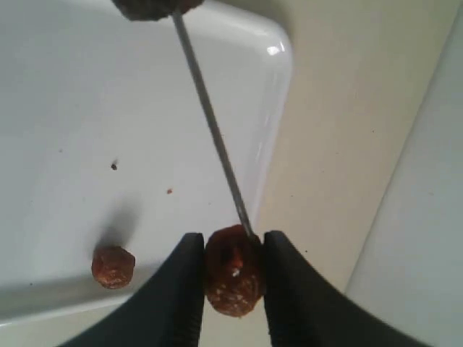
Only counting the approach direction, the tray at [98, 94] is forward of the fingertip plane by 9.2 cm.
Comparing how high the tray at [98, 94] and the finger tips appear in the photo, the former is higher.
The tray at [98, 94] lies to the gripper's left.
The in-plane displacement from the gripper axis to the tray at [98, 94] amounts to 7.1 cm to the left and 3.9 cm up.
